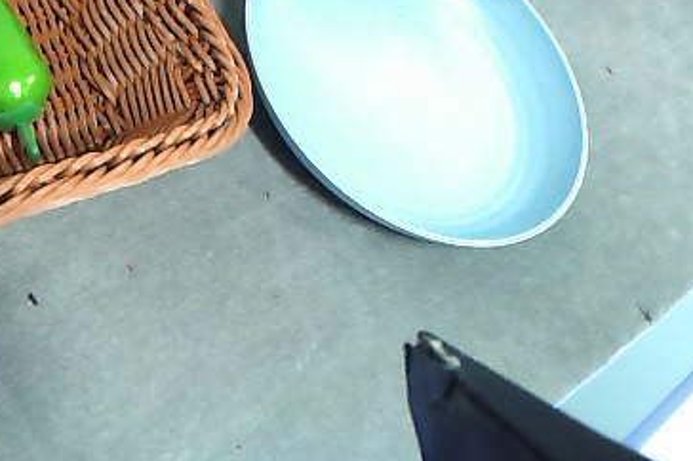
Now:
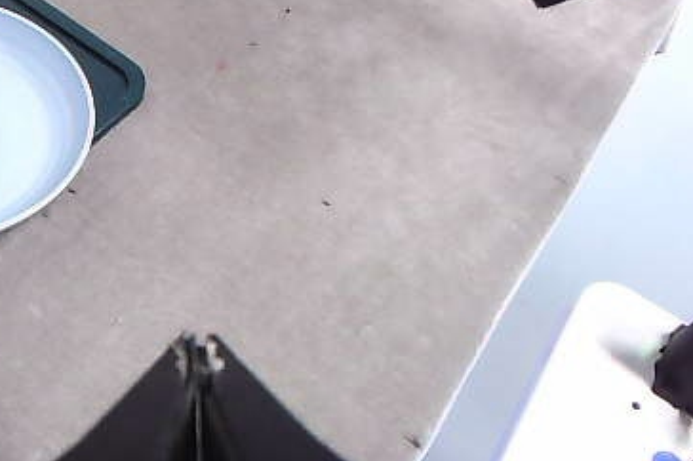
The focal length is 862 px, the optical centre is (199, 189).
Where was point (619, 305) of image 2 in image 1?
out of view
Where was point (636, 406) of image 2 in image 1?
out of view
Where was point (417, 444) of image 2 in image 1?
[649, 317]
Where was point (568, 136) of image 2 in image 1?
out of view
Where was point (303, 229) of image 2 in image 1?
[584, 81]
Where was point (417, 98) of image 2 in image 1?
out of view
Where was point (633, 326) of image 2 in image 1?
out of view
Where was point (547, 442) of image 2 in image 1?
out of view
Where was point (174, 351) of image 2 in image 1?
on the gripper
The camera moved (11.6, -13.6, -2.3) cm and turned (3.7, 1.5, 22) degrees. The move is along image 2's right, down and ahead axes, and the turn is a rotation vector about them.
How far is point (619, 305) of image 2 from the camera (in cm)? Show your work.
In image 1: out of view, so can't triangulate
Depth ≈ 56.8 cm
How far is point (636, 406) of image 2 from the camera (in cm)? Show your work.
In image 1: out of view, so can't triangulate
Depth ≈ 52.3 cm
